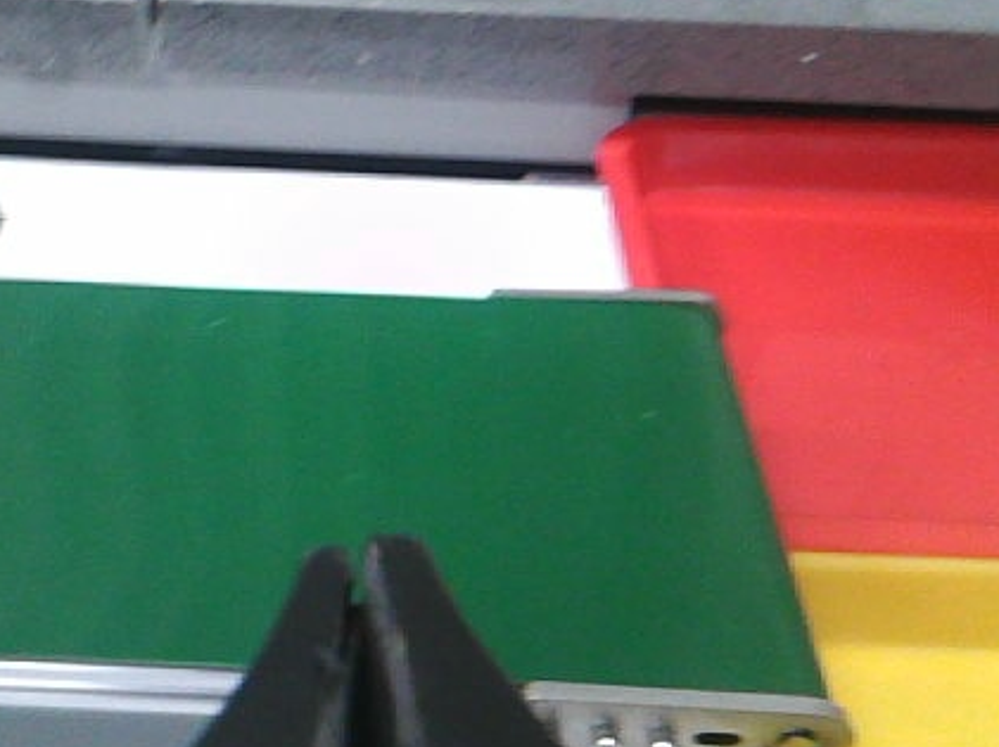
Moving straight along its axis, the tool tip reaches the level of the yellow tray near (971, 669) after 0.195 metres.
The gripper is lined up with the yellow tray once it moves 0.186 metres to the right and 0.154 metres down.
